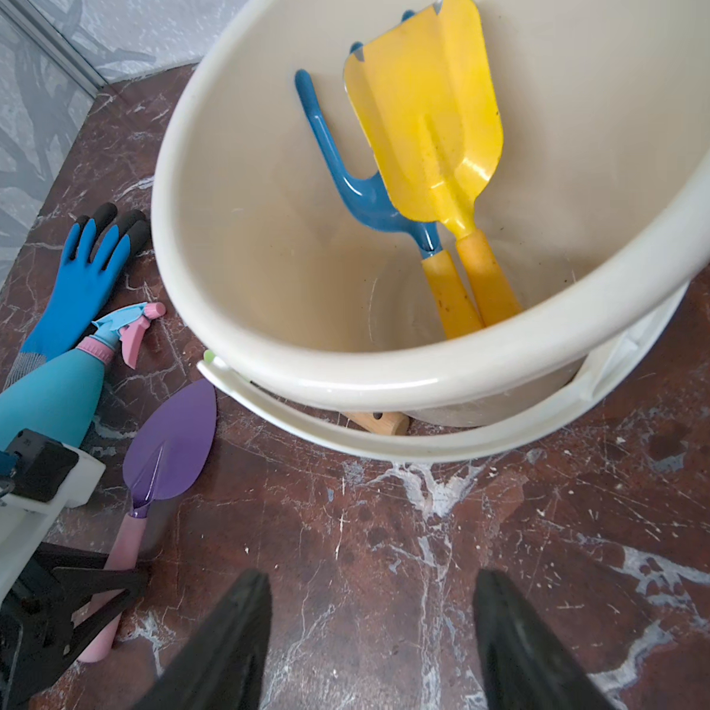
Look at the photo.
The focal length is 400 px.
Does the yellow shovel fall short of being as far from the camera as the purple trowel?

Yes

If you guide a person sharing the camera's view toward the purple trowel by clock directions, with 12 straight ahead, is it closer to 3 o'clock or 9 o'clock?

9 o'clock

If the gripper sweeps from the far left of the camera view to the far right, does it pass the purple trowel before or after passing its current position?

Before

Which of the yellow shovel or the purple trowel could the wrist camera touch with a shorter straight move?

The yellow shovel

